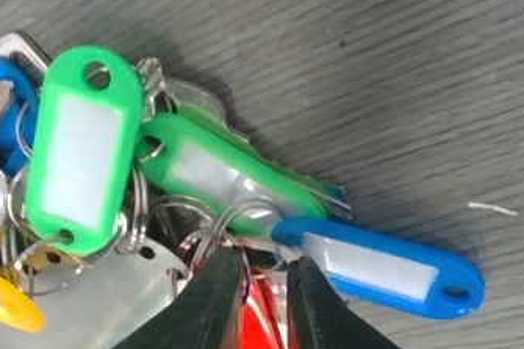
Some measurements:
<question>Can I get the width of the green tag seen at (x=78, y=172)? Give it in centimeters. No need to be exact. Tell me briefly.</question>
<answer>The green tag seen at (x=78, y=172) is roughly 2 cm across.</answer>
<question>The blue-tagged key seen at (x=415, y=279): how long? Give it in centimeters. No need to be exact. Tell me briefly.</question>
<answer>The estimate for the length of the blue-tagged key seen at (x=415, y=279) is 5 cm.</answer>
